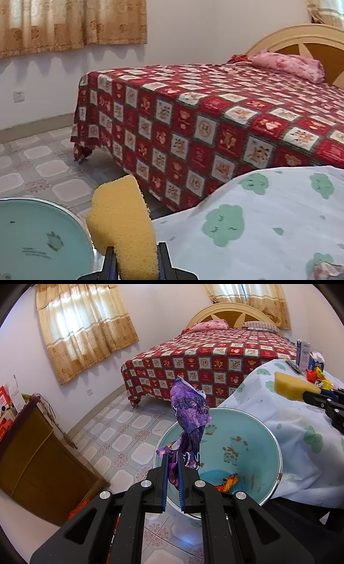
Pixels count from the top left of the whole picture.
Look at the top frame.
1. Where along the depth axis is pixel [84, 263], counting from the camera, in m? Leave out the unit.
0.263
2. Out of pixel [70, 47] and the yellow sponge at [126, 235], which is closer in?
yellow sponge at [126, 235]
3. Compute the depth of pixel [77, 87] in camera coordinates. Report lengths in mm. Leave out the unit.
2179
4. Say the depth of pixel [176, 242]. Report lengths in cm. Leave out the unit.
24.6
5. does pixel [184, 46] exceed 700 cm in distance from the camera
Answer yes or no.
No.
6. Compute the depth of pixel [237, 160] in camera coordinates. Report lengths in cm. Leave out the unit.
74.7
